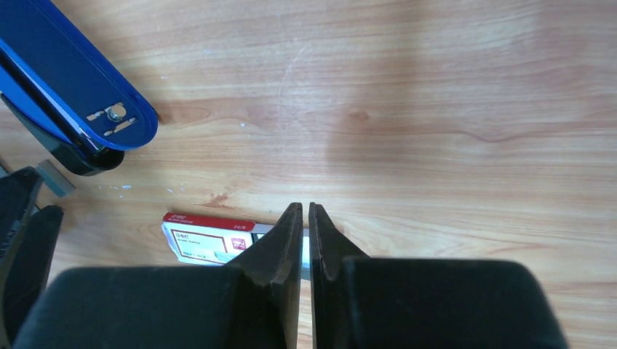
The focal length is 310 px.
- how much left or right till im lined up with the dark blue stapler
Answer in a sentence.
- Centering the tool tip on the dark blue stapler calls for a sideways translation of 10.9 cm left.
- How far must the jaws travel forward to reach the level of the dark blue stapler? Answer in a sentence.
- In the pointing direction, the distance still to close between the jaws and the dark blue stapler is 4.3 cm.
